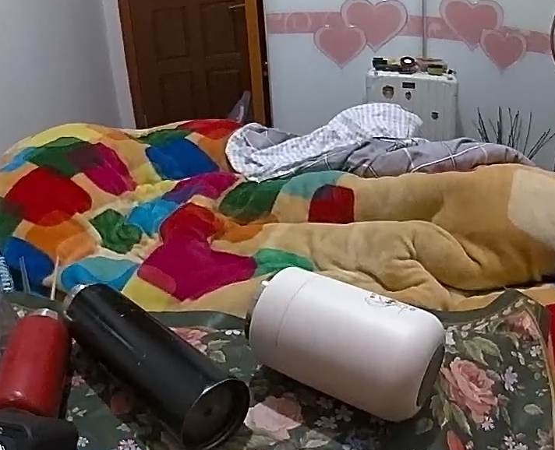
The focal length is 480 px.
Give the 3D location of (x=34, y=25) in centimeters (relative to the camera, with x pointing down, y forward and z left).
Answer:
(-105.3, 202.6, 115.0)

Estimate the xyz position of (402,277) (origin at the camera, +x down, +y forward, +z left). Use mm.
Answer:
(69, 650, -173)

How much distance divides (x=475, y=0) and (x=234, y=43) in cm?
138.7

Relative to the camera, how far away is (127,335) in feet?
1.17

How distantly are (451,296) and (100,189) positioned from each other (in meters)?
0.69

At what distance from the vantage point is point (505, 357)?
43.6cm

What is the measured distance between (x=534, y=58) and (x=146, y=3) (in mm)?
2141

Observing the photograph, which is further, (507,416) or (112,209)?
(112,209)

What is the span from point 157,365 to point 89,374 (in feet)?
0.40

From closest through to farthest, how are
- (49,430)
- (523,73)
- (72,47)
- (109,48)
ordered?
(49,430), (523,73), (72,47), (109,48)

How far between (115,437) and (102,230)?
0.57 metres

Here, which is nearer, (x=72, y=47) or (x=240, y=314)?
(x=240, y=314)

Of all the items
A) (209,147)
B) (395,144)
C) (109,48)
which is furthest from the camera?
(109,48)

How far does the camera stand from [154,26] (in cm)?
272.7

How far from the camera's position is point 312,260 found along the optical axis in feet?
2.40

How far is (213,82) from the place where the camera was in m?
2.83

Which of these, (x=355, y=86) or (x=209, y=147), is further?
(x=355, y=86)

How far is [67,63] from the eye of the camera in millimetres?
2343

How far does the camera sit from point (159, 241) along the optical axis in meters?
0.86

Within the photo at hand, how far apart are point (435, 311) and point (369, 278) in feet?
0.46

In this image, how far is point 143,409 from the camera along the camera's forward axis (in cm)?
35.9

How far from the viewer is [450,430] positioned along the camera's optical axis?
0.33m

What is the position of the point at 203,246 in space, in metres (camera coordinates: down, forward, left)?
(0.033, 0.756, 0.117)
